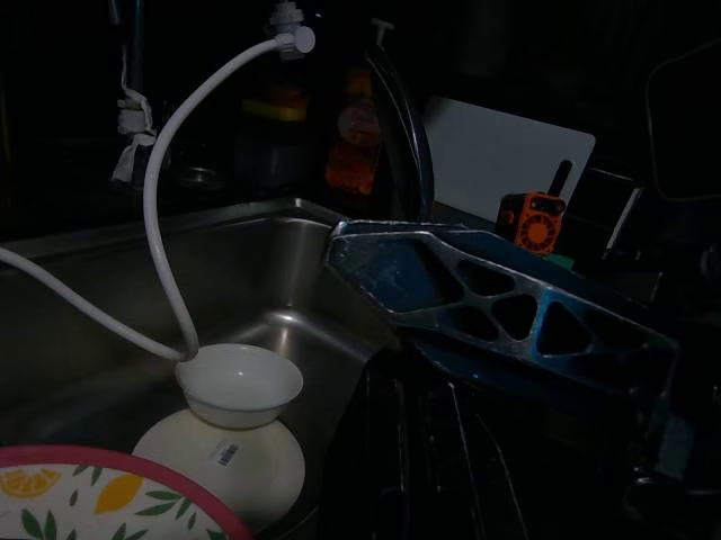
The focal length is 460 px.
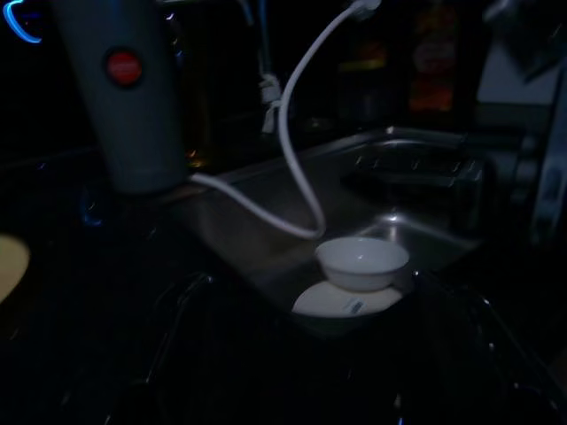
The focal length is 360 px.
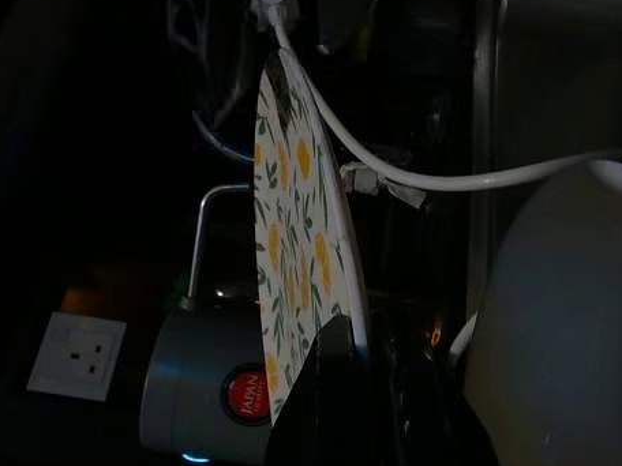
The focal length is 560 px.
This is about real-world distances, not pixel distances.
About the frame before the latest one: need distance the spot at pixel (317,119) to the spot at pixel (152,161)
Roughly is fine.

About 37 cm.

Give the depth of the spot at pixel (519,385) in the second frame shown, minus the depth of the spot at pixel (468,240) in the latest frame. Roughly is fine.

-43 cm.

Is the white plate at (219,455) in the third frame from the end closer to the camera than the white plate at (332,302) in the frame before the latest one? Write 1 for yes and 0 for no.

1

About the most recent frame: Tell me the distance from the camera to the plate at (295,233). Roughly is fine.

About 16 cm.

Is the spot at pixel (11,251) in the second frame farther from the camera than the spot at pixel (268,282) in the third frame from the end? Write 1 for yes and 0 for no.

0

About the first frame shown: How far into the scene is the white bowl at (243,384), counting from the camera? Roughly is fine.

About 53 cm.

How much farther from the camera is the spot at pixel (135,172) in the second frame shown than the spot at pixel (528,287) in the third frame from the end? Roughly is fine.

38 cm.

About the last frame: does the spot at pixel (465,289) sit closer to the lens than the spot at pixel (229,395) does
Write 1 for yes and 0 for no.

0

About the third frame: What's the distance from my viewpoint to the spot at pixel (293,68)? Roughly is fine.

About 14 cm.

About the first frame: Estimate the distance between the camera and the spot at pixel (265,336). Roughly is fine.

About 65 cm.

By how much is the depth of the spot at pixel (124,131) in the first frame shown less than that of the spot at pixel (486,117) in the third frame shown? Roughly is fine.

10 cm.

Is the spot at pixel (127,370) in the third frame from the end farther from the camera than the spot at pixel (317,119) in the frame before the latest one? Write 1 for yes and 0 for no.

0

